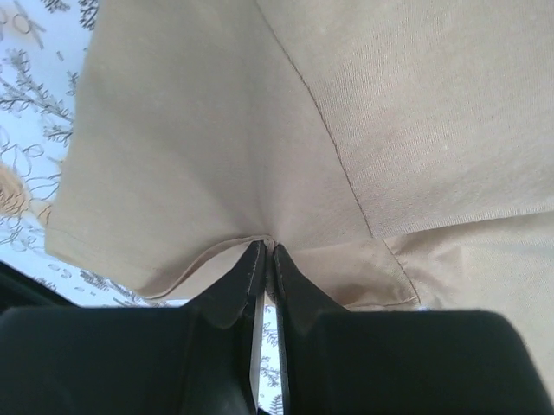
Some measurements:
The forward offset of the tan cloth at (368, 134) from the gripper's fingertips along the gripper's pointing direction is 4.3 centimetres.
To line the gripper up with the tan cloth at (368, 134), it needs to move 4.5 centimetres to the right.
